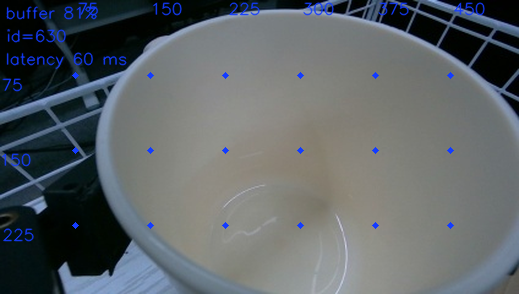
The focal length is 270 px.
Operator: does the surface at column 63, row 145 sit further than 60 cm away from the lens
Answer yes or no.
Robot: Yes.
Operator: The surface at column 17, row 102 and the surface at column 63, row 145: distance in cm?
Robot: 40 cm.
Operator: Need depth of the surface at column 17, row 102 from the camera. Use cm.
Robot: 145 cm.
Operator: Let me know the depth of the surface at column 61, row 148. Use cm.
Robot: 136 cm.
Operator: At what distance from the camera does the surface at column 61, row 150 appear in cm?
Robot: 136 cm.
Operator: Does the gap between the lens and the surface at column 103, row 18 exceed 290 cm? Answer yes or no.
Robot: No.
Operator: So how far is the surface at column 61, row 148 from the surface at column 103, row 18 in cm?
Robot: 78 cm.
